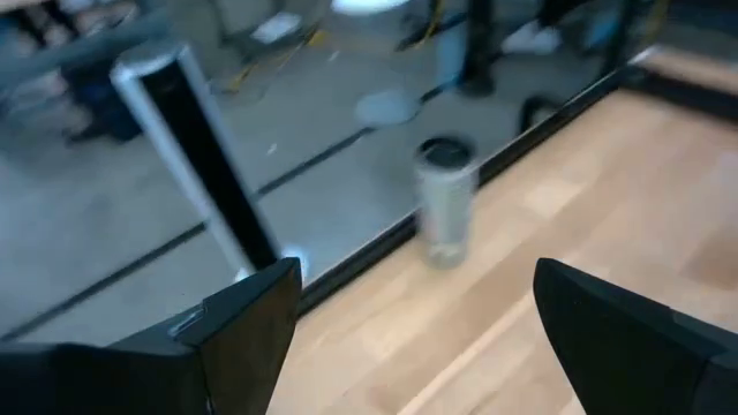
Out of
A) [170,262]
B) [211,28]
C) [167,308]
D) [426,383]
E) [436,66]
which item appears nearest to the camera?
[426,383]

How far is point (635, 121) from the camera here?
598 mm

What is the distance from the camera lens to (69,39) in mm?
2181

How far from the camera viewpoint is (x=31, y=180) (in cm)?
214.3

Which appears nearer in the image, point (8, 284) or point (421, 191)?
point (421, 191)

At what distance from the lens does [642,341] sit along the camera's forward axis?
6.5 centimetres

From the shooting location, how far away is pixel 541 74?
237.0 cm

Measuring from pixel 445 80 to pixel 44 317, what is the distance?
2.427 meters

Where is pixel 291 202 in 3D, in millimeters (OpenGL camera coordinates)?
(-398, 43, -1836)

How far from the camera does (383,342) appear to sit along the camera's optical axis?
0.397 metres

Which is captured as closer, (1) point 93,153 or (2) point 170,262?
(2) point 170,262

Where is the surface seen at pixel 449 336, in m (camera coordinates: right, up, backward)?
(0.081, -0.132, -0.393)

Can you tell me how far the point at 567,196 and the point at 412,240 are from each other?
22.3 centimetres

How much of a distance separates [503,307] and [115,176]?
231.5 cm

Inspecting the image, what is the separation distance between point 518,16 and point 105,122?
3.059 metres

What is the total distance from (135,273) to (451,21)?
2867mm

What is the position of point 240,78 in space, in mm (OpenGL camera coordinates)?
(-1013, 1016, -2857)

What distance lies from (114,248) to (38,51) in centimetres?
137.0

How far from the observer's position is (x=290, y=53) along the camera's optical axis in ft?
10.054

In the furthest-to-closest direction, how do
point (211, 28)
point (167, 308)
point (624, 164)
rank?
point (211, 28)
point (167, 308)
point (624, 164)

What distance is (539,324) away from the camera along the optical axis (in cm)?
39.0

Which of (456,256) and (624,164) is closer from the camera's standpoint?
(456,256)

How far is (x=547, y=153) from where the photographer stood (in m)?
0.570
